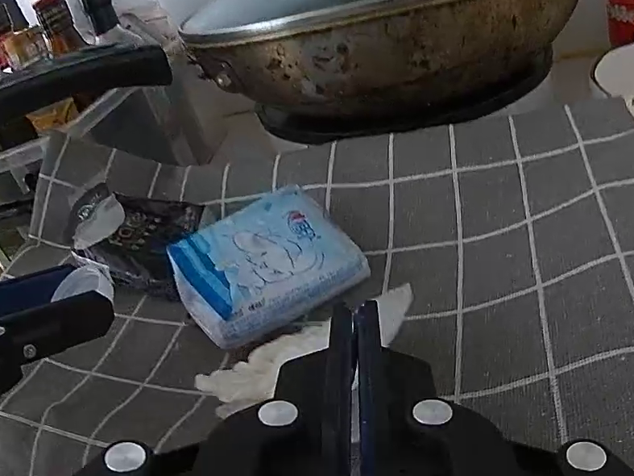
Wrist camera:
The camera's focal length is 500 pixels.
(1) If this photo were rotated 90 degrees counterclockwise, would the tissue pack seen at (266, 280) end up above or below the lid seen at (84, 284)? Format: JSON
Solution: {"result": "above"}
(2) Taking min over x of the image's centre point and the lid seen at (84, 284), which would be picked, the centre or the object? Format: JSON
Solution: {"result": "the object"}
